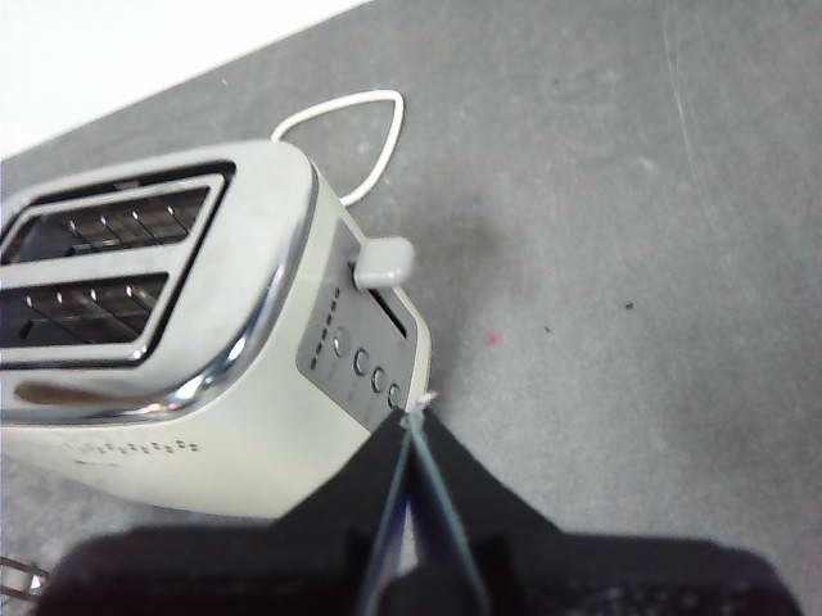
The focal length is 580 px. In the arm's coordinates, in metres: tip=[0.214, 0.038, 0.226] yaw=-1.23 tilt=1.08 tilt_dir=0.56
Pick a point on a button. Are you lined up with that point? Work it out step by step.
Button: pixel (383, 262)
Where the gripper would land, going straight down: (575, 605)
Gap right in the image ≈ -0.050 m
Gap up in the image ≈ 0.129 m
Image right, in the arm's axes = (cos(yaw), sin(yaw)) = (cos(-1.23), sin(-1.23)) = (0.334, -0.942)
Image up, in the arm's axes = (-sin(yaw), cos(yaw)) = (0.942, 0.334)
Move = gap right · image right + gap up · image up = -0.050 · (0.334, -0.942) + 0.129 · (0.942, 0.334) = (0.105, 0.090) m
Target = tip + move = (0.214, 0.038) + (0.105, 0.090) = (0.319, 0.128) m
Length of the move = √(0.105² + 0.090²) = 0.138 m
Lined up (within 0.02 m)? 0.138 ≥ 0.02, so no
